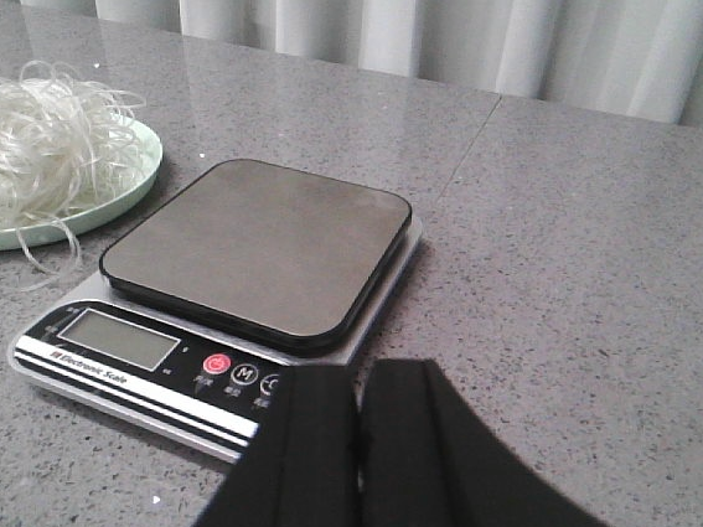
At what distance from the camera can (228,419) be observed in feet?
0.842

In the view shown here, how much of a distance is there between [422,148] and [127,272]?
0.968 ft

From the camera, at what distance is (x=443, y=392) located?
100mm

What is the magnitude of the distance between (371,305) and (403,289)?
5.1cm

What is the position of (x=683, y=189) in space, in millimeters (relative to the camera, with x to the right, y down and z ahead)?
(262, -59, 487)

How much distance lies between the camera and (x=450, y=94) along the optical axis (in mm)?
626

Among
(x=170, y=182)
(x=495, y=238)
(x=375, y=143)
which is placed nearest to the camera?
(x=495, y=238)

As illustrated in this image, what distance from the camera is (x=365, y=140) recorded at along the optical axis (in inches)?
20.81

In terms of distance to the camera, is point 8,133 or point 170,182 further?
point 170,182

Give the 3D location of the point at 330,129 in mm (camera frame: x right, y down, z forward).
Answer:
(-19, -120, 544)

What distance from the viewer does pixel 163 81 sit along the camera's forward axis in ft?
2.029

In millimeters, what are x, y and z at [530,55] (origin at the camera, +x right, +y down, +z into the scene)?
(181, -211, 617)

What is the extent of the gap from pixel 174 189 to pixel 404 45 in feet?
1.093

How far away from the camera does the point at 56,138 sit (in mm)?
358

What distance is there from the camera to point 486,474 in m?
0.078

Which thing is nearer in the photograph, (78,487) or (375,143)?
(78,487)

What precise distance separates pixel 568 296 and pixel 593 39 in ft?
1.203

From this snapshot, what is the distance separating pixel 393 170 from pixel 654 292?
207 mm

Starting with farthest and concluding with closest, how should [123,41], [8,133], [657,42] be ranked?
[123,41]
[657,42]
[8,133]

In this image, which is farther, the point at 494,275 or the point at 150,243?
the point at 494,275

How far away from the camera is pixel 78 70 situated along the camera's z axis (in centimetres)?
62.8

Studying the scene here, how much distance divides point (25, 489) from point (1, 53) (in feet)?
1.878

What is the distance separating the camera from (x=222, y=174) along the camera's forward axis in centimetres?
39.2
